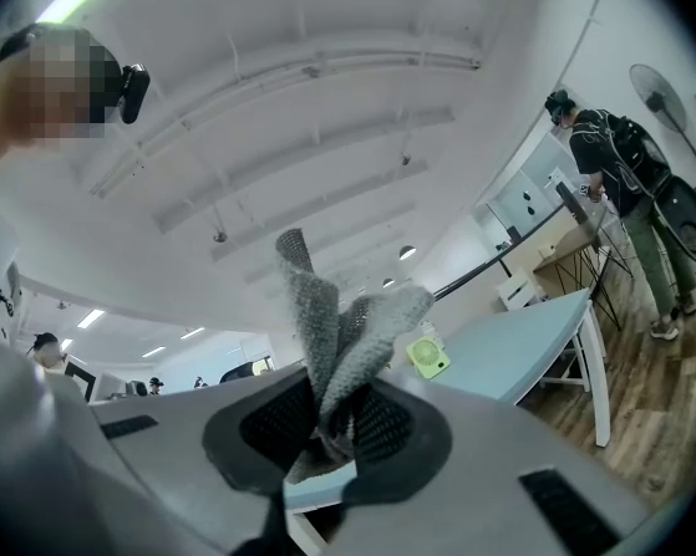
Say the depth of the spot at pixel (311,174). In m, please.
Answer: 2.88 m
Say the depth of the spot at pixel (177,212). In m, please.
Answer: 2.05 m
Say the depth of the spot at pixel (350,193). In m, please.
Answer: 3.76 m
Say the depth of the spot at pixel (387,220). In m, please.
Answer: 5.30 m
